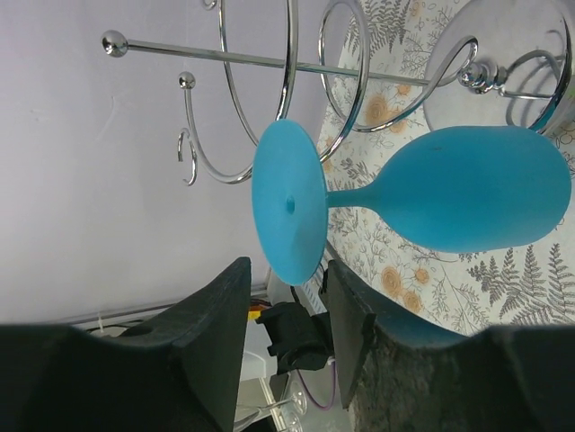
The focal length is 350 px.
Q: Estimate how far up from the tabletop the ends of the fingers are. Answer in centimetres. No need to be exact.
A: 25
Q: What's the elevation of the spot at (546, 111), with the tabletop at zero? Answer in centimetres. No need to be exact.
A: 2
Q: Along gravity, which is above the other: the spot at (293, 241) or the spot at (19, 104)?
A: spot at (19, 104)
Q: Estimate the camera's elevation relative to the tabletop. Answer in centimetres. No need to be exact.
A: 31
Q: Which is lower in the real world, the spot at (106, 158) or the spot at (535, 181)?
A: spot at (535, 181)
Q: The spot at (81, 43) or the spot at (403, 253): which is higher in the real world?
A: spot at (81, 43)
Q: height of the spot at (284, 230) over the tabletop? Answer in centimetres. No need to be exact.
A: 24
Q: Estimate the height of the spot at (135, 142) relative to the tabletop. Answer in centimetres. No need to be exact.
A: 28
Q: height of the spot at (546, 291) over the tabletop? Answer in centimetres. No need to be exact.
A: 0
